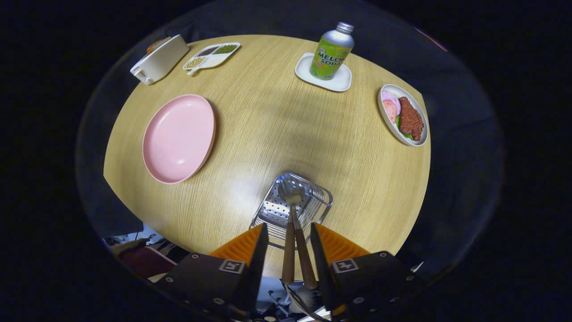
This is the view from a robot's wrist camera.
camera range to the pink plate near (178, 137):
23 cm
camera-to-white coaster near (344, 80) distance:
27 cm
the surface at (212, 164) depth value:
24 cm
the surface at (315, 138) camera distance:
26 cm
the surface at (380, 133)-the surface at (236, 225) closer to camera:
The surface at (236, 225)
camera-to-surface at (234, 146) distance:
25 cm
